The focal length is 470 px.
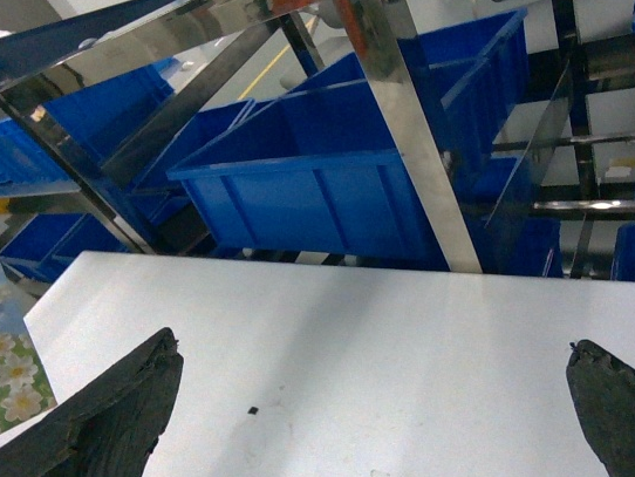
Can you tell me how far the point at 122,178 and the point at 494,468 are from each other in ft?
2.624

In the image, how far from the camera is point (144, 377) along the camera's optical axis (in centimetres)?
8.5

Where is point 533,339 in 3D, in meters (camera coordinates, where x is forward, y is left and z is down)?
(0.425, -0.200, 0.093)

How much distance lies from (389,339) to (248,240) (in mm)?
389

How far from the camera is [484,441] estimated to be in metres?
0.384

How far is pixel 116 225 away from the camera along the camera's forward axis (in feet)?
3.007

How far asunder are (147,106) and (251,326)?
0.662 meters

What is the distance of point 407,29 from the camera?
1.160 ft

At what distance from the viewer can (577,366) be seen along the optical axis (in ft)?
0.320

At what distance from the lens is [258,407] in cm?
52.0

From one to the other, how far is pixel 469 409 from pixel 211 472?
0.273 meters

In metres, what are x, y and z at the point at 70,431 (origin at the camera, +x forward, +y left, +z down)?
(0.069, 0.036, 0.029)

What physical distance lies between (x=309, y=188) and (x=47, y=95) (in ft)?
1.311

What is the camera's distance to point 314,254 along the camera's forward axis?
771mm

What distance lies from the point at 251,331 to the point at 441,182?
1.056ft

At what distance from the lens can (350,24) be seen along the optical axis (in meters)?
0.349

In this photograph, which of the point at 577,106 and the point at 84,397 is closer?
the point at 84,397

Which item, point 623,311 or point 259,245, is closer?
point 623,311

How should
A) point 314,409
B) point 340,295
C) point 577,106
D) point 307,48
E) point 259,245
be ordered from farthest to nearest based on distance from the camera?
point 307,48 > point 577,106 > point 259,245 > point 340,295 > point 314,409

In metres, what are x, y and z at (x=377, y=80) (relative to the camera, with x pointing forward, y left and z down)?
(0.375, -0.048, -0.128)

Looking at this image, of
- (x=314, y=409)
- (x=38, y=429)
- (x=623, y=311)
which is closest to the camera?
(x=38, y=429)

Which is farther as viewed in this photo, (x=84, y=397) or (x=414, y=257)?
(x=414, y=257)

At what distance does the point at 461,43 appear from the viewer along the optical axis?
1053 millimetres
